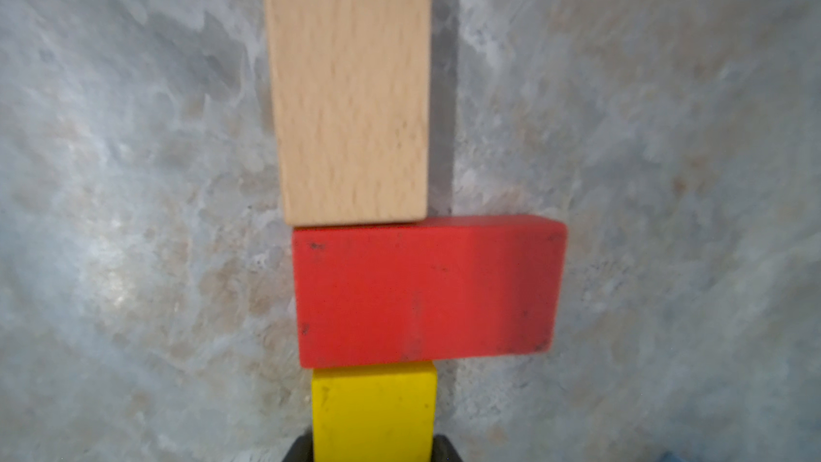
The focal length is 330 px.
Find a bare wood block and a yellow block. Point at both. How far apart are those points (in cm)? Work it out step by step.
Bare wood block: pixel (348, 27), depth ≈ 5.9 cm
Yellow block: pixel (374, 404), depth ≈ 7.7 cm
Gap in the image plane ≈ 7.0 cm
Depth gap = 7.7 - 5.9 = 1.8 cm
Total distance = √(gap in the image plane² + depth gap²) = √(7.0² + 1.8²) = 7.2 cm
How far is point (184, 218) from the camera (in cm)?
7.6
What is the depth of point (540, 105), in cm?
8.0
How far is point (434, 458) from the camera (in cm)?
8.6
